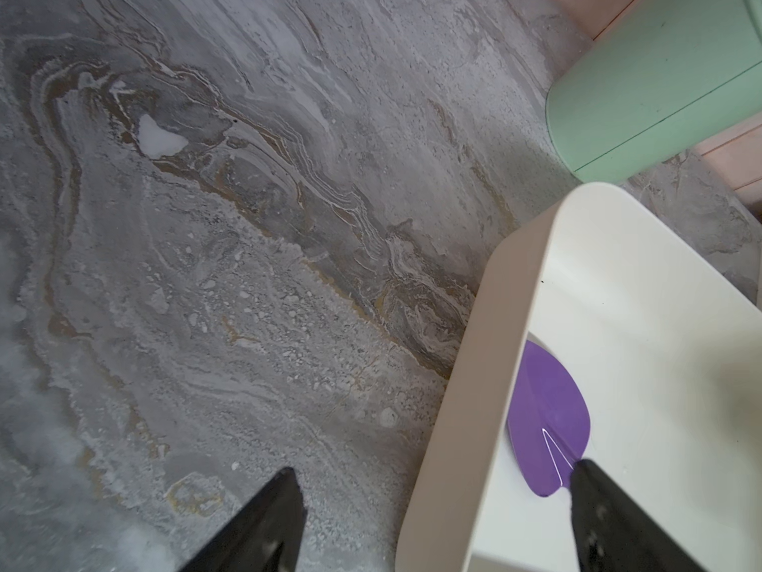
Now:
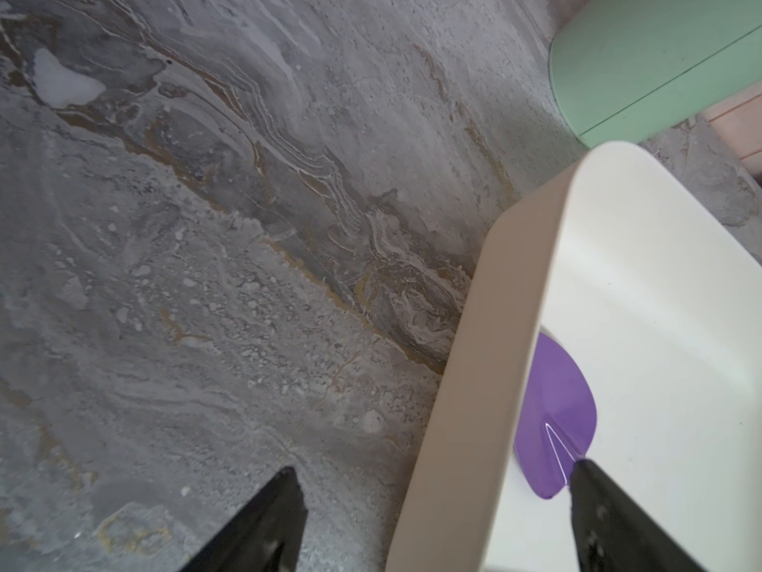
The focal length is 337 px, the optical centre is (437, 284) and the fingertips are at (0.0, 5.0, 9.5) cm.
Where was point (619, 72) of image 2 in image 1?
[605, 119]
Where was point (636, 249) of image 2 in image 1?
[624, 272]
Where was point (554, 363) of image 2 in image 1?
[550, 374]
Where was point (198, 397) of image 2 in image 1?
[248, 388]
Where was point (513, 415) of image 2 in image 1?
[500, 421]
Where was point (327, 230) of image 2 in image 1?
[354, 254]
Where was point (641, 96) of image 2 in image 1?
[625, 140]
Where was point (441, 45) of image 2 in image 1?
[451, 98]
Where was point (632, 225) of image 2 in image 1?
[618, 251]
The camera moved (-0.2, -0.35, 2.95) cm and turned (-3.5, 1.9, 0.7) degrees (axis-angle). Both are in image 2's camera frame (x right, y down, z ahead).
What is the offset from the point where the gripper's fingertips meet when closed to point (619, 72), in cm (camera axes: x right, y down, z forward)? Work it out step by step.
Same point in image 1: (605, 119)
Lens distortion: small
With the camera's turn undone = (605, 119) rotated by (3.5, -1.9, -0.7) degrees = (594, 94)
Parallax in x = 594 - 619 = -25 px
Pixels from centre = 594 - 437 = 157 px
Depth = (focal length · move right - pixels from centre · move ahead) / parallax = (337 · (-0.2) - 157 · 2.95) / (-25) = (-67.4 - 463.15) / (-25) = -530.55 / (-25) = 21.2 cm
Right of the camera ≈ 11.5 cm
Down from the camera ≈ -12.6 cm
From the fingertips = (right, down, depth) - fingertips = (11.5, -12.6, 21.2) - (0.0, 5.0, 9.5) = (11.5, -17.6, 11.7) cm
Between the fingers? no
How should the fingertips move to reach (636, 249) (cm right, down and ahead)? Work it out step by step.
Same point in image 1: (624, 272)
Lens distortion: small
With the camera's turn undone = (624, 272) rotated by (3.5, -1.9, -0.7) degrees = (610, 250)
Parallax in x = 610 - 636 = -26 px
Pixels from centre = 610 - 437 = 173 px
Depth = (focal length · move right - pixels from centre · move ahead) / parallax = (337 · (-0.2) - 173 · 2.95) / (-26) = (-67.4 - 510.35) / (-26) = -577.75 / (-26) = 22.2 cm
Right of the camera = (x - centre x) · depth / focal length = (636 - 437) · 22.2 / 337 = 13.1 cm
Down from the camera = (y - centre y) · depth / focal length = (249 - 284) · 22.2 / 337 = -2.3 cm
From the fingertips = (right, down, depth) - fingertips = (13.1, -2.3, 22.2) - (0.0, 5.0, 9.5) = (13.1, -7.3, 12.7) cm
Between the fingers? no
